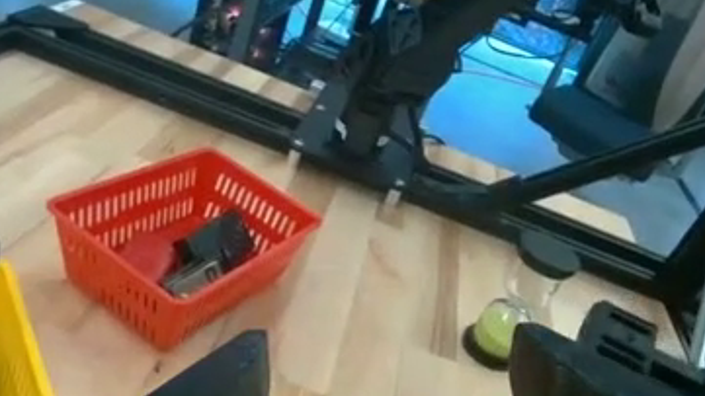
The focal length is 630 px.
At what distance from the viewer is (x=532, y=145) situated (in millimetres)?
2989

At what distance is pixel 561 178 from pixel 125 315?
0.42 meters

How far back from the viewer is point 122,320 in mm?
386

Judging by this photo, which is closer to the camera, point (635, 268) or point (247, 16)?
point (635, 268)

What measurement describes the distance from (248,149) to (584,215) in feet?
1.36

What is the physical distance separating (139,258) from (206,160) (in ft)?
0.32

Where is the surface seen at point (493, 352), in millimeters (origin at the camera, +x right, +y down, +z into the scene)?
(106, 117, 472)

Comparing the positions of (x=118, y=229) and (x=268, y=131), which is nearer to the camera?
(x=118, y=229)

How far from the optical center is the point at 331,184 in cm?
63.1

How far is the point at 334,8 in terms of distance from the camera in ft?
10.54

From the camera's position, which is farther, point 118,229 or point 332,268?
point 332,268

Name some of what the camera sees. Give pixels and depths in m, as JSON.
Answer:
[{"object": "red basket", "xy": [180, 240], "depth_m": 0.429}]

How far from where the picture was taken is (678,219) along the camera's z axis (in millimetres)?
2766

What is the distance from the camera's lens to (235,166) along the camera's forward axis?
48.3cm

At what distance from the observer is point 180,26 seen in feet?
10.71

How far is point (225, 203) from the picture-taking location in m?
0.49

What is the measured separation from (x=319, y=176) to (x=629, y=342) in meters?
0.37

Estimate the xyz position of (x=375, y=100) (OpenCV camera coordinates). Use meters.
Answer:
(0.022, -0.093, 0.622)
